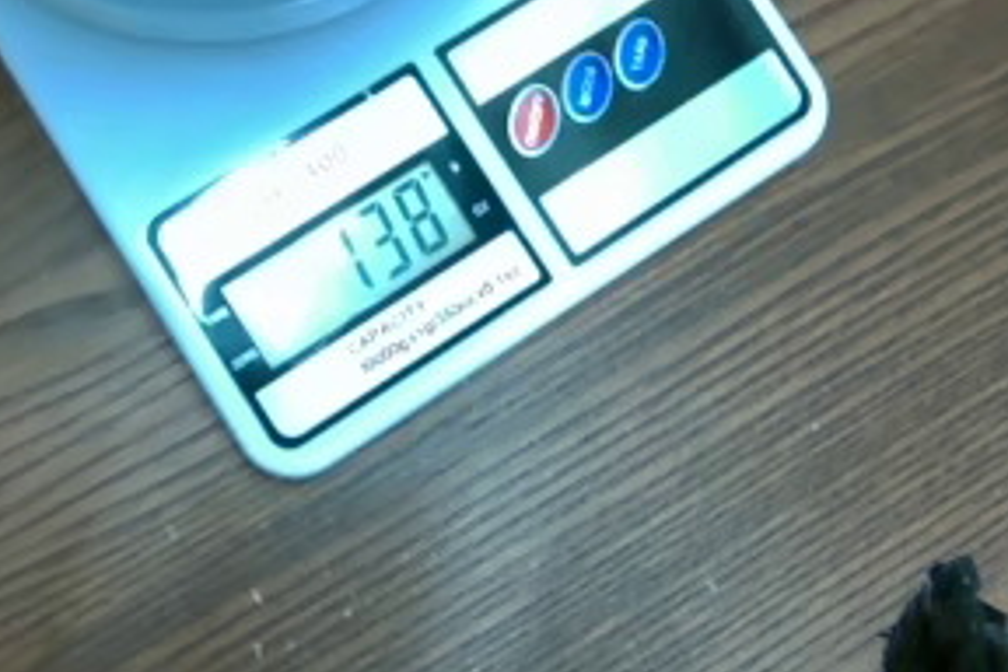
Query: What's the overall length of the display at (397, 236)?
(A) 2.0 inches
(B) 3.0 inches
(C) 4.4 inches
Result: (A)
Query: Width of the display at (397, 236) please.
Result: 0.8 inches.
Query: From the camera, how far is the display at (397, 236)?
(A) 5.5 inches
(B) 1.9 inches
(C) 3.3 inches
(D) 9.4 inches
Result: (D)
